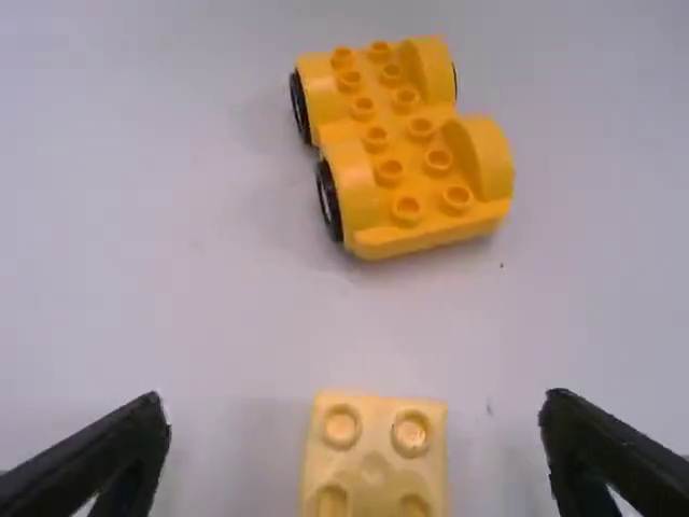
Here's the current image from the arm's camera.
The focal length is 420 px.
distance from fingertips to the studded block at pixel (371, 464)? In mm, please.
11 millimetres
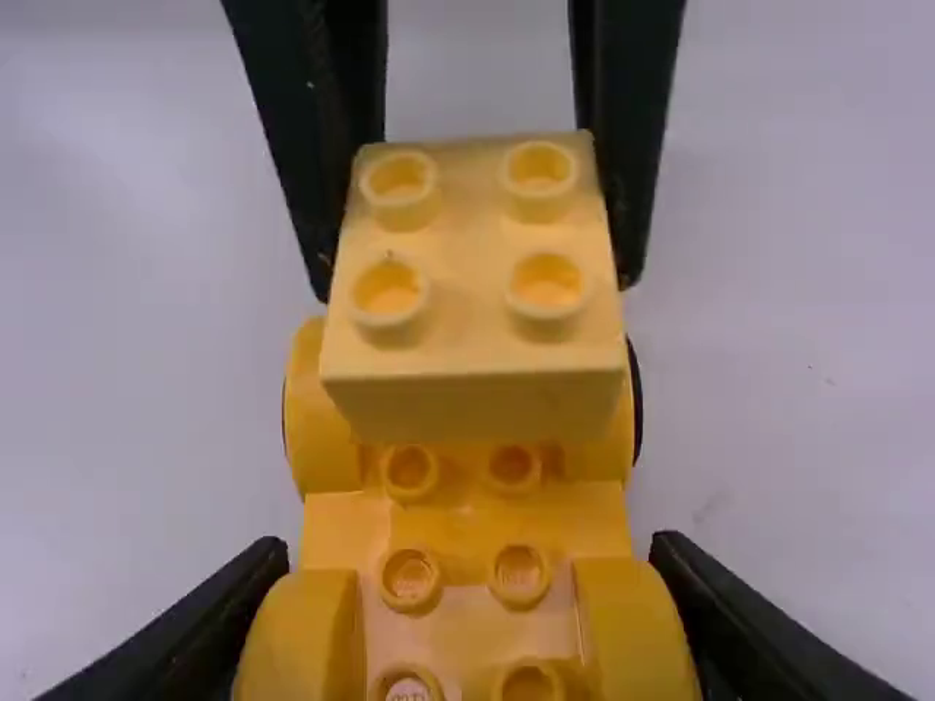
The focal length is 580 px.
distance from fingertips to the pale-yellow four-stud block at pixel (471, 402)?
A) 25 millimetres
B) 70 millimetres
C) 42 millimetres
C)
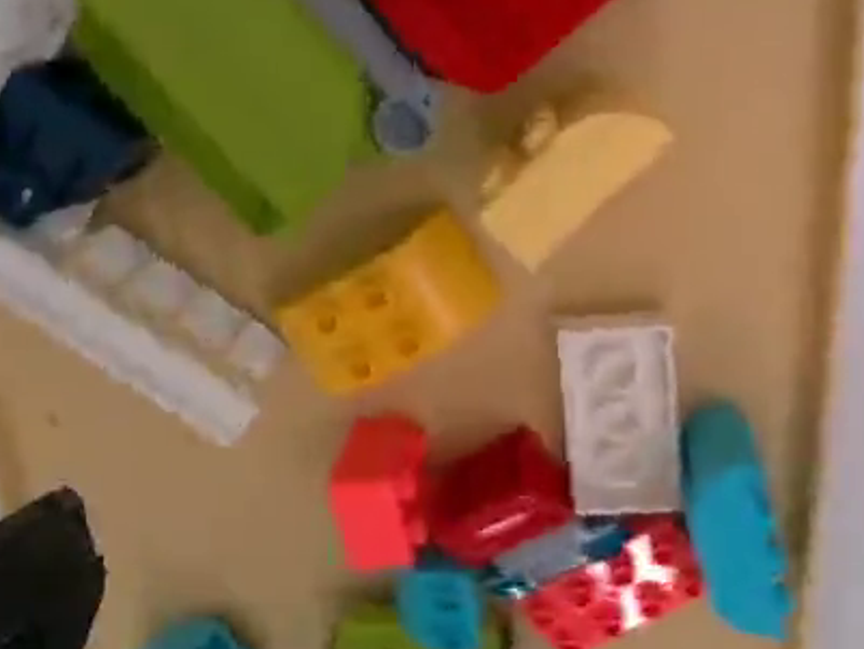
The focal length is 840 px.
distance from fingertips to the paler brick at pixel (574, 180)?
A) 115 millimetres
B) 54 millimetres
A)
